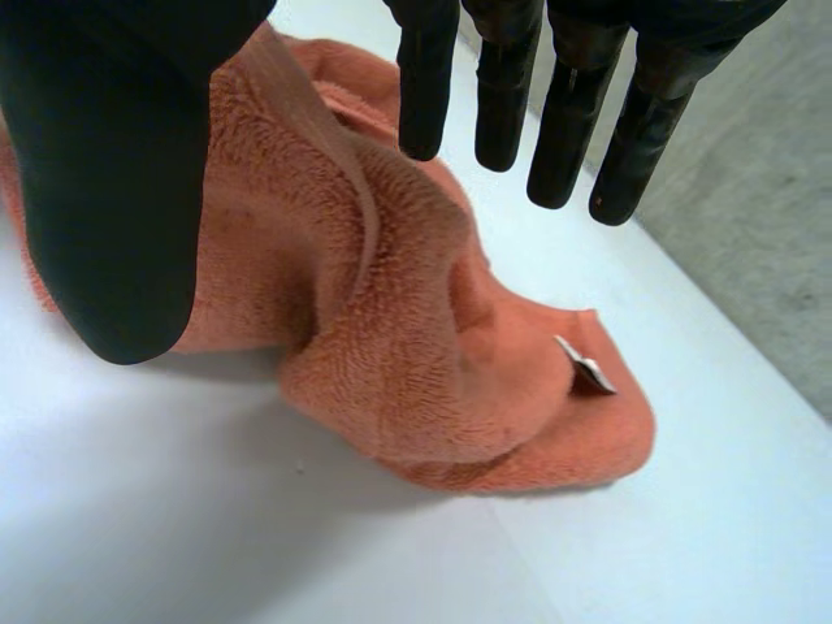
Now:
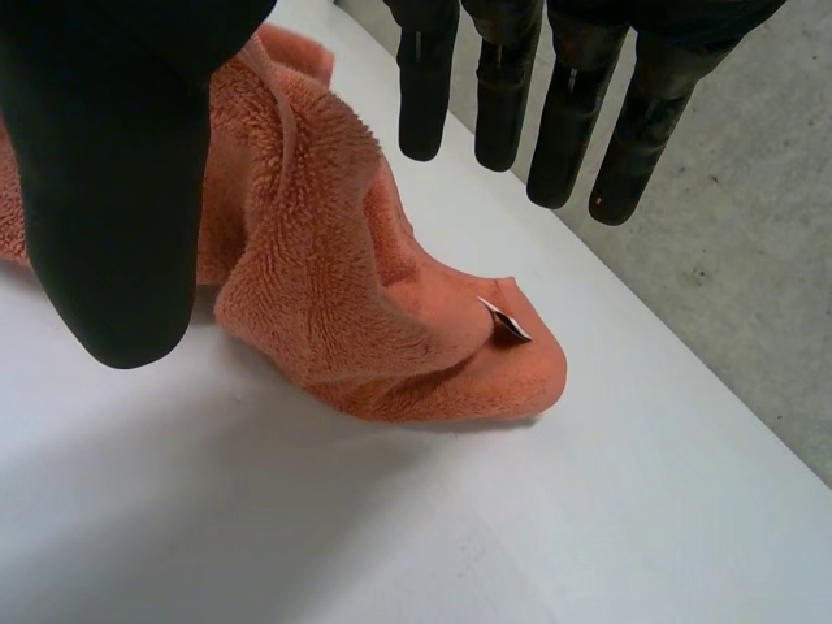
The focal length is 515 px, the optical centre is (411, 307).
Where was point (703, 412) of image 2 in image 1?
[802, 458]
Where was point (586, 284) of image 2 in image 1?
[671, 305]
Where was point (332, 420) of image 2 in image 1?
[397, 487]
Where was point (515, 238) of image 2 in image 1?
[594, 254]
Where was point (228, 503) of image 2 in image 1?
[285, 588]
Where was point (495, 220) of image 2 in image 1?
[574, 233]
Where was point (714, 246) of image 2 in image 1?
[823, 267]
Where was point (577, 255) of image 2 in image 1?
[661, 271]
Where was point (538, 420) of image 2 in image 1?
[619, 482]
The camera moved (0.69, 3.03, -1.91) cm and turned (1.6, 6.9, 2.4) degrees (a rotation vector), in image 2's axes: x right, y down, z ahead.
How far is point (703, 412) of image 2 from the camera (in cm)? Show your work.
Match in image 1: (802, 458)
Lens distortion: small
With the camera's turn undone = (802, 458) rotated by (-1.6, -6.9, -2.4) degrees = (720, 447)
Shift in y = 447 - 412 = 35 px
Pixels from centre = 447 - 307 = 140 px
Depth = (focal length * move down - pixels from centre * move ahead) / shift = (515 * 3.03 - 140 * (-1.91)) / 35 = (1560.45 - (-267.4)) / 35 = 1827.85 / 35 = 52.2 cm
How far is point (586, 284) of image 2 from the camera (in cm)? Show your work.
Match in image 1: (671, 305)
Lens distortion: small
With the camera's turn undone = (671, 305) rotated by (-1.6, -6.9, -2.4) degrees = (597, 310)
Shift in y = 310 - 284 = 26 px
Pixels from centre = 310 - 307 = 3 px
Depth = (focal length * move down - pixels from centre * move ahead) / shift = (515 * 3.03 - 3 * (-1.91)) / 26 = (1560.45 - (-5.73)) / 26 = 1566.18 / 26 = 60.2 cm
